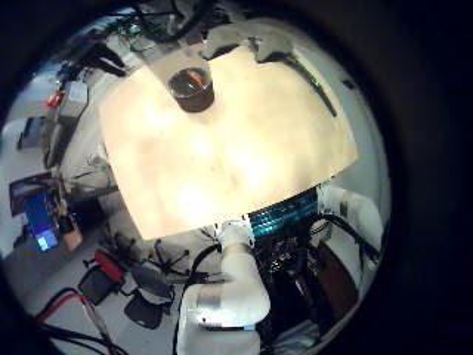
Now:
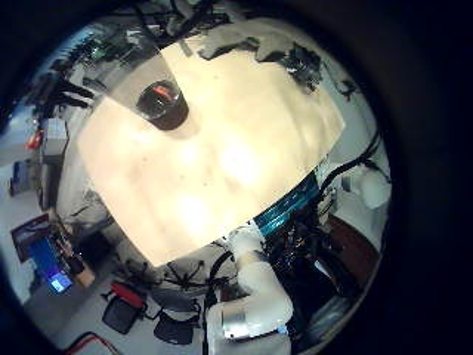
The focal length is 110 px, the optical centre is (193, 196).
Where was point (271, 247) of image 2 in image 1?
[258, 249]
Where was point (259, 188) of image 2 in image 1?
[261, 187]
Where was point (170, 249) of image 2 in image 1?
[164, 225]
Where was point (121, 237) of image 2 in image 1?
[116, 209]
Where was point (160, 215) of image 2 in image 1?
[162, 190]
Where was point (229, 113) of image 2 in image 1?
[251, 112]
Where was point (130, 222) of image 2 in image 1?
[132, 192]
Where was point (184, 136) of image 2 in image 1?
[203, 122]
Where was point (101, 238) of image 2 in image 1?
[96, 206]
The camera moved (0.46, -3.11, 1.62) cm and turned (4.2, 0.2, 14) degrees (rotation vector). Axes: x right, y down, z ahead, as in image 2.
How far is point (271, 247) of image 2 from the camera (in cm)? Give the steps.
Match in image 1: (258, 249)
Lens distortion: too large to triangulate
Depth ≈ 42.5 cm
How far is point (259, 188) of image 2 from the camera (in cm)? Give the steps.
Match in image 1: (261, 187)
Lens distortion: too large to triangulate
Depth ≈ 29.9 cm
